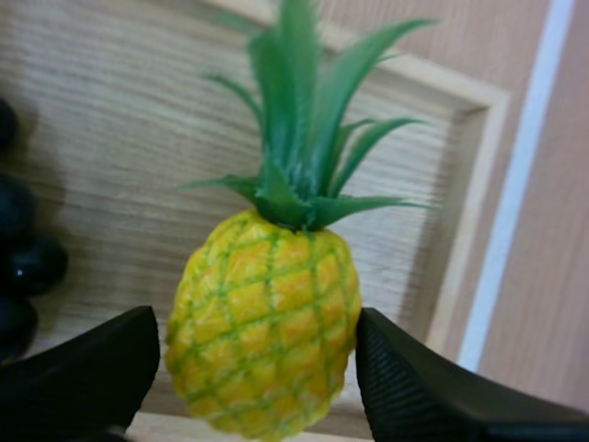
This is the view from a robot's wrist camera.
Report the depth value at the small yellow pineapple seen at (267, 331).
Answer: About 92 millimetres from the camera.
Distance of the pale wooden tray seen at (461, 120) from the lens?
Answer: The pale wooden tray seen at (461, 120) sits about 155 millimetres away.
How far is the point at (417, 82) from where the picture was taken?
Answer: Around 138 millimetres.
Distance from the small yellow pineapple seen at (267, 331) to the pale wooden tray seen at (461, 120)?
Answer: 126 millimetres
